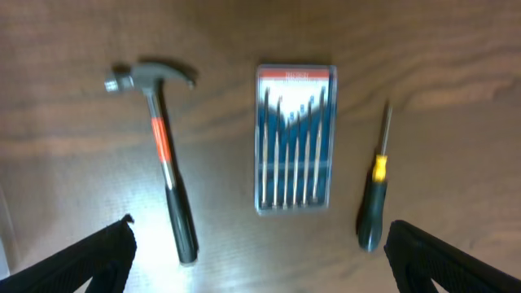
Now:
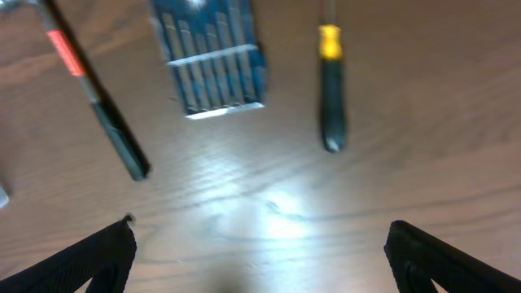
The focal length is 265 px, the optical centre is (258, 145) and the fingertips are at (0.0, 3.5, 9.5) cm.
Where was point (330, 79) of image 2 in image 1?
[377, 195]
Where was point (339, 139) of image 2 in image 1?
[376, 242]
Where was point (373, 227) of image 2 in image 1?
out of view
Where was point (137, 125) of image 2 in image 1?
[200, 211]
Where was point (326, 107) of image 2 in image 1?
[367, 215]
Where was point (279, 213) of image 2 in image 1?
out of view
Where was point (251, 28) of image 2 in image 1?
[328, 149]
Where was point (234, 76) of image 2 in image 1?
[305, 182]
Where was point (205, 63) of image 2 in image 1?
[286, 169]
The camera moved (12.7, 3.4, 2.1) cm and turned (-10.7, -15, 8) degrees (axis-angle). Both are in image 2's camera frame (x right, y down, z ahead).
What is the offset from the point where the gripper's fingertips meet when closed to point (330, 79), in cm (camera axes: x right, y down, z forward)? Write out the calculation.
Match in image 1: (377, 195)
Lens distortion: small
Without the rotation = (377, 195) rotated by (10.7, 15, -8) degrees = (475, 124)
Parallax in x = 475 - 330 = 145 px
Pixels from centre = 475 - 258 = 217 px
Depth = (focal length * move right - pixels from centre * move ahead) / parallax = (265 * 12.7 - 217 * 2.1) / 145 = (3365.5 - 455.7) / 145 = 2909.8 / 145 = 20.1 cm
Right of the camera = (x - centre x) * depth / focal length = (330 - 258) * 20.1 / 265 = 5.5 cm
Down from the camera = (y - centre y) * depth / focal length = (79 - 145) * 20.1 / 265 = -5.0 cm
Offset = (right, down, depth) - fingertips = (5.5, -5.0, 20.1) - (0.0, 3.5, 9.5) = (5.5, -8.5, 10.6) cm
Is that point where the fingertips would close? no
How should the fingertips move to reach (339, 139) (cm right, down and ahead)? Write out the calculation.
Match in image 1: (376, 242)
Lens distortion: small
Without the rotation = (376, 242) rotated by (10.7, 15, -8) degrees = (475, 176)
Parallax in x = 475 - 339 = 136 px
Pixels from centre = 475 - 258 = 217 px
Depth = (focal length * move right - pixels from centre * move ahead) / parallax = (265 * 12.7 - 217 * 2.1) / 136 = (3365.5 - 455.7) / 136 = 2909.8 / 136 = 21.4 cm
Right of the camera = (x - centre x) * depth / focal length = (339 - 258) * 21.4 / 265 = 6.5 cm
Down from the camera = (y - centre y) * depth / focal length = (139 - 145) * 21.4 / 265 = -0.5 cm
Offset = (right, down, depth) - fingertips = (6.5, -0.5, 21.4) - (0.0, 3.5, 9.5) = (6.5, -4.0, 11.9) cm
Is that point where the fingertips would close? no
